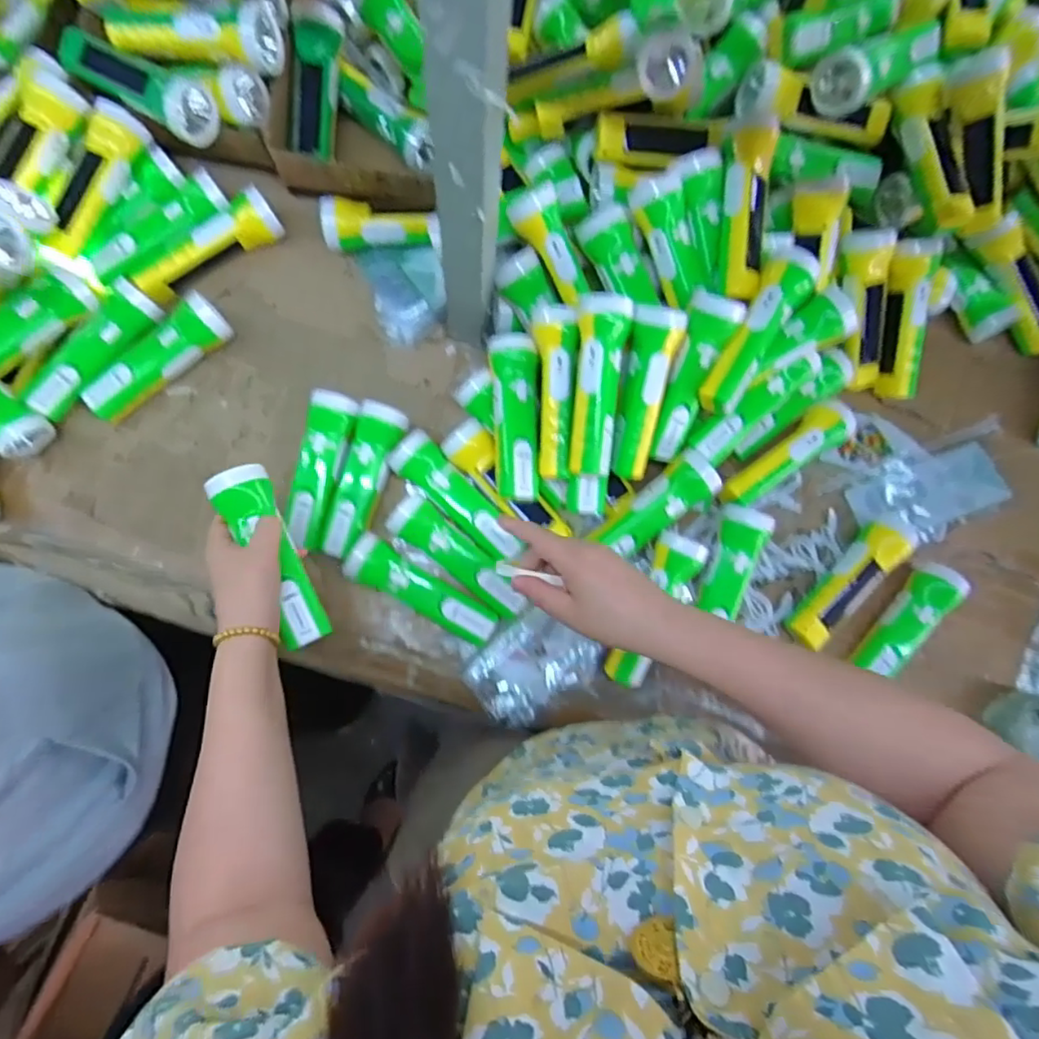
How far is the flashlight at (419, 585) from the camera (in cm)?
64.5
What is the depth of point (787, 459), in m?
0.660
